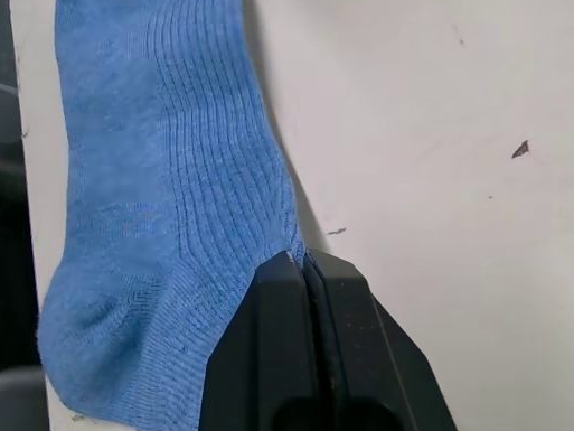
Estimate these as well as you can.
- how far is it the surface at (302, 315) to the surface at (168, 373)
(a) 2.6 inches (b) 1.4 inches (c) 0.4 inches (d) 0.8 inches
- (a) 2.6 inches
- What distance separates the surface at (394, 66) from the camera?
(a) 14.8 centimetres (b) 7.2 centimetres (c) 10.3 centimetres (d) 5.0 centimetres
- (a) 14.8 centimetres
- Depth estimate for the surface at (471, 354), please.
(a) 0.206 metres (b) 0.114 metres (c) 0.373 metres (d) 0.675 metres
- (b) 0.114 metres
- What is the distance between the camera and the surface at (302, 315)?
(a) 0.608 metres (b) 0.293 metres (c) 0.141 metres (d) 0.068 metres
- (d) 0.068 metres
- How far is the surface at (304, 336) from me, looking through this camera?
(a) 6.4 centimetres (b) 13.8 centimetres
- (a) 6.4 centimetres
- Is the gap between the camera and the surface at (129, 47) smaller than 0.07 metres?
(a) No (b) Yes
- (a) No
